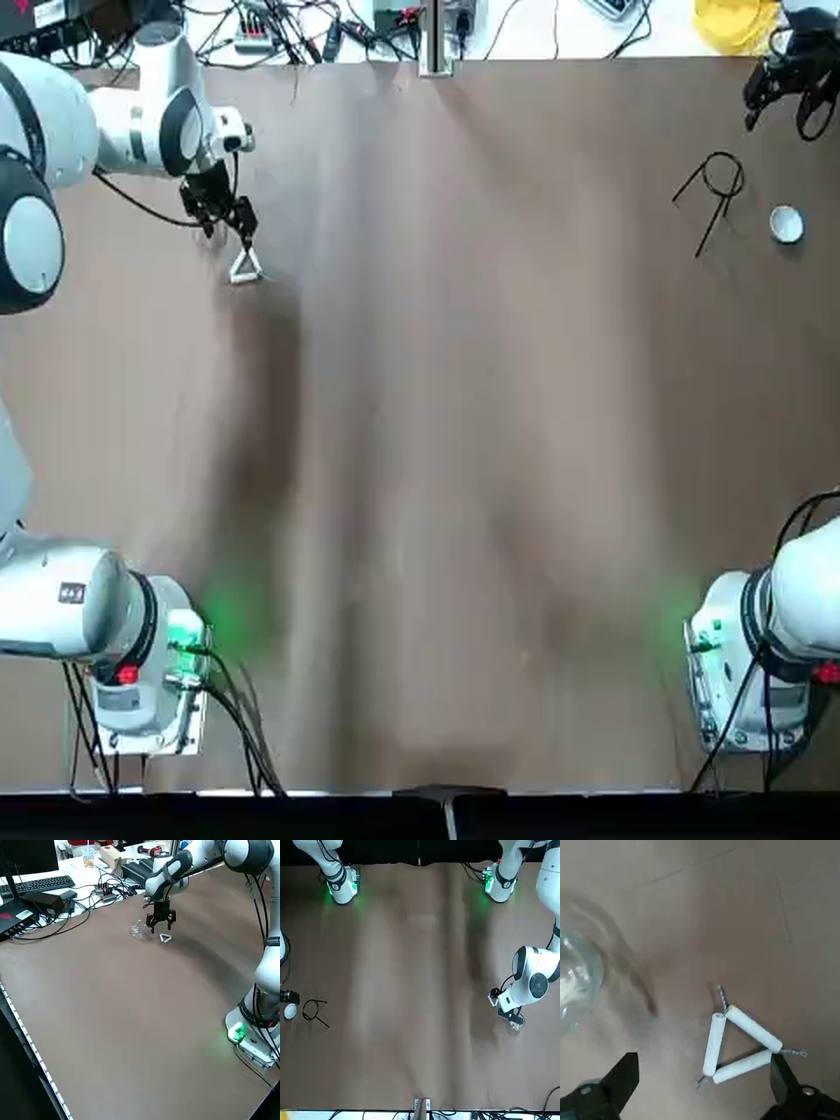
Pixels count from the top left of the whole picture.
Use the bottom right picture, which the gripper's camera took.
How far apart, point to point, are the point at (743, 991) and the clay triangle at (737, 1044)? (in mm) A rough figure will do. Digits only.
Answer: 49
What's the depth of the clay triangle at (737, 1044) in this frame? (in mm) A rough figure will do. Digits only.
Answer: 193
Please tell me whether the point at (725, 854) or the point at (743, 991) is farther from the camera.
Answer: point at (743, 991)
At what distance from the camera does the point at (570, 903) appear? (in mm) A rough figure will do. Digits only.
Answer: 165
The point at (792, 1007) — depth? (in mm) A rough figure will do. Digits only.
Answer: 182
